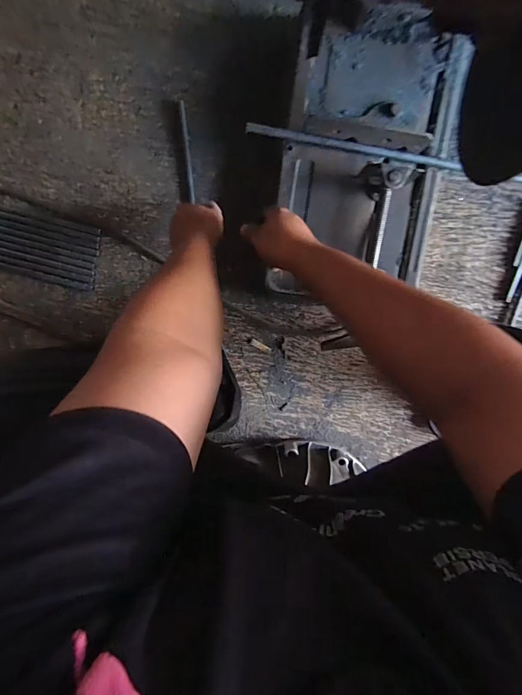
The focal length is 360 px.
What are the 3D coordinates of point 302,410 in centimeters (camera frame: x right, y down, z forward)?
(8.0, 12.2, 69.4)

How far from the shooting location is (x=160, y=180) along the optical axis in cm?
61.8

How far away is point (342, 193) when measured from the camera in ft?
1.863

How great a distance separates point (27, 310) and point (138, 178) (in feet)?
1.029

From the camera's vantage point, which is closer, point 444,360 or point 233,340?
point 444,360

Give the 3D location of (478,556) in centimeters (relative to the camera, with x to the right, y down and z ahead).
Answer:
(11.4, 10.9, 18.7)

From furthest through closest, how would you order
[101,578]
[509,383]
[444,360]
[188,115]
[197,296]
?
1. [188,115]
2. [197,296]
3. [444,360]
4. [509,383]
5. [101,578]

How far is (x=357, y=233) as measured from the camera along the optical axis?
0.578 meters

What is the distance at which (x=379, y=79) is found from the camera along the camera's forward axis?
53.6 cm

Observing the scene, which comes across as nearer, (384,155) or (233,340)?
(384,155)

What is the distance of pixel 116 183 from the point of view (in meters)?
0.624

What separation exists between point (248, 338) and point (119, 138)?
1.340 ft

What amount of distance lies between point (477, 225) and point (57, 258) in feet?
2.457

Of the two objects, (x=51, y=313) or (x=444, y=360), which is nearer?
(x=444, y=360)

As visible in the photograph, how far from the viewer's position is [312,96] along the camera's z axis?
543mm

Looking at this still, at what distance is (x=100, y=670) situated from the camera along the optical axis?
0.117m

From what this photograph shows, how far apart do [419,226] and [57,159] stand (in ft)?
2.014

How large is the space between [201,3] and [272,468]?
78.7 centimetres

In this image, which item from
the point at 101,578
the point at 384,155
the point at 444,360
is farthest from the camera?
the point at 384,155

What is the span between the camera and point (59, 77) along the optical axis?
59.3 cm

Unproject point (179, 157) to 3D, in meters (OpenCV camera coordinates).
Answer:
(-0.142, -0.331, 0.623)

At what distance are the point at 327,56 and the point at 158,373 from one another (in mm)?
561

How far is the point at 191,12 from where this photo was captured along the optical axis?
1.919 feet
